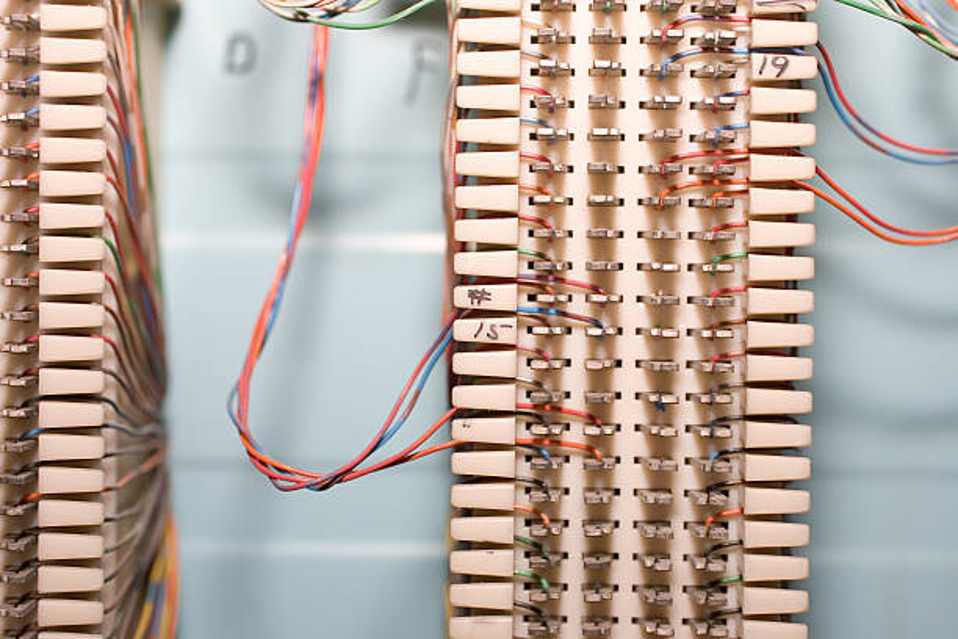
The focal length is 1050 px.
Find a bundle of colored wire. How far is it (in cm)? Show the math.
Location: (271, 312)
Endpoints: (315, 30), (337, 481)
Apparent size = sqrt((337 - 315)^2 + (481 - 30)^2) = 452 px
True size: about 7.2 cm
Distance = focal length * true size / apparent size = 1050 * 7.2 / 452 = 16.7 cm
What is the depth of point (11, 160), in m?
0.154
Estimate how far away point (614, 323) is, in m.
0.154
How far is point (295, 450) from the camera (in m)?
0.173
